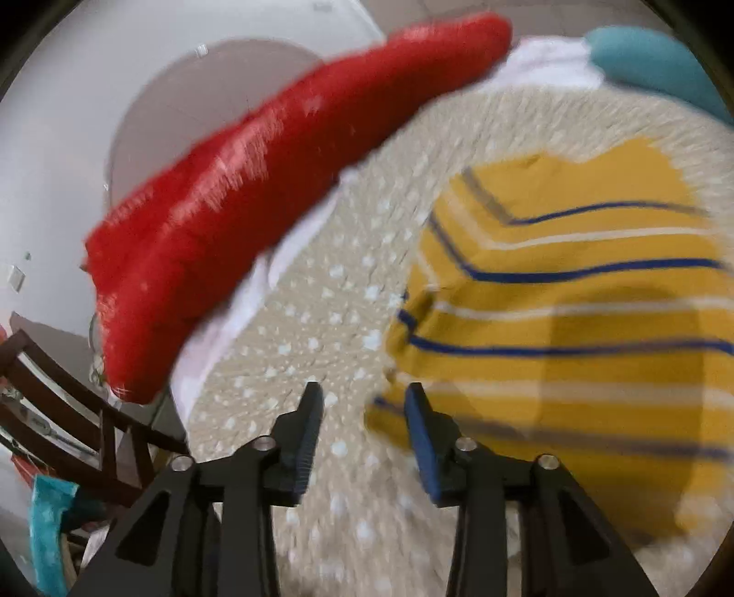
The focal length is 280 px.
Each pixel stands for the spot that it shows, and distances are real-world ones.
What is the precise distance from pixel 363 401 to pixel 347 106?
429 mm

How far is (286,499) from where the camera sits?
2.52 inches

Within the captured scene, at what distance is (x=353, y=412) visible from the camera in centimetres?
20.0

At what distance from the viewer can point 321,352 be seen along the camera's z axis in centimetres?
25.5

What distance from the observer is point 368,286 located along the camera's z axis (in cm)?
27.9

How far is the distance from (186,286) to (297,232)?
0.194m

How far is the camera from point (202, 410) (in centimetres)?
29.9

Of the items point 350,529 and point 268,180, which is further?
point 268,180

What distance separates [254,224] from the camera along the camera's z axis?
398 millimetres

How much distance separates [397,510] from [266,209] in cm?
42.0

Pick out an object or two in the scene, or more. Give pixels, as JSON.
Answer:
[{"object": "yellow striped garment", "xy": [573, 312]}]

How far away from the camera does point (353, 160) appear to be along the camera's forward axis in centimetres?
42.4

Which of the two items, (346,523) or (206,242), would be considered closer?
(346,523)

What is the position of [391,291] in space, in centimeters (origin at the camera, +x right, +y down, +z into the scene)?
(2.6, -2.0, 25.5)

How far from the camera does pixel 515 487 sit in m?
0.061

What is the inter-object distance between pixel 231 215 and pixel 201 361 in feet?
0.734

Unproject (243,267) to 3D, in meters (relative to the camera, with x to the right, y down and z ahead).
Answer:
(-0.184, -0.071, 0.405)
